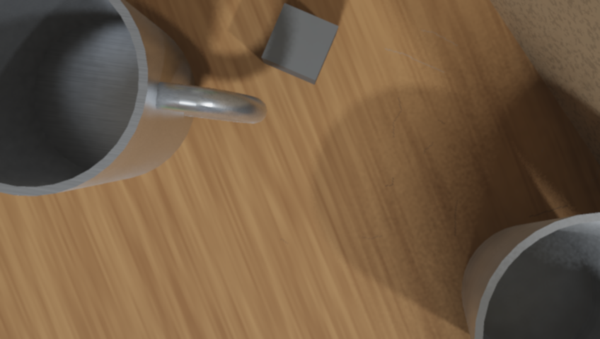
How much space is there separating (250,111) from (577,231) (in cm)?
15.1

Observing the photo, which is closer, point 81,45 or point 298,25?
point 298,25

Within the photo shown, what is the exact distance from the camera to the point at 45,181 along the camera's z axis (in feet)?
0.92

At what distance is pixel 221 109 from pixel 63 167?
0.10 m

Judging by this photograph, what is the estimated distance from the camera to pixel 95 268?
1.196ft

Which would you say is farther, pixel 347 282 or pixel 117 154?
pixel 347 282

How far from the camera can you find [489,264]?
0.30m

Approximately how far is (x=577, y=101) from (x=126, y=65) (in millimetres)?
204

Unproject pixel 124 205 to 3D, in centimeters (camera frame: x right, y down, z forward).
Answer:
(-8.3, 1.7, 36.3)

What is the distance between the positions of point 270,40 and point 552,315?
0.18 metres

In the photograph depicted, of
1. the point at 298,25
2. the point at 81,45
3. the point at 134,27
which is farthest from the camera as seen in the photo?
the point at 81,45

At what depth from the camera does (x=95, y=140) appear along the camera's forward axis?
0.36m

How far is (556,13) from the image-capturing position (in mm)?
298

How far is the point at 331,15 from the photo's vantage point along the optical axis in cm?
36.0

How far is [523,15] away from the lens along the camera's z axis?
0.33 m

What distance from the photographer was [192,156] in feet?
1.19

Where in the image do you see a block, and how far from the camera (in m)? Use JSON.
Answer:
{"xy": [299, 44], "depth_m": 0.335}

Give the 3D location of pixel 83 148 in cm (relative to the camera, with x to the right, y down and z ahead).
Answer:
(-10.1, -1.0, 35.9)
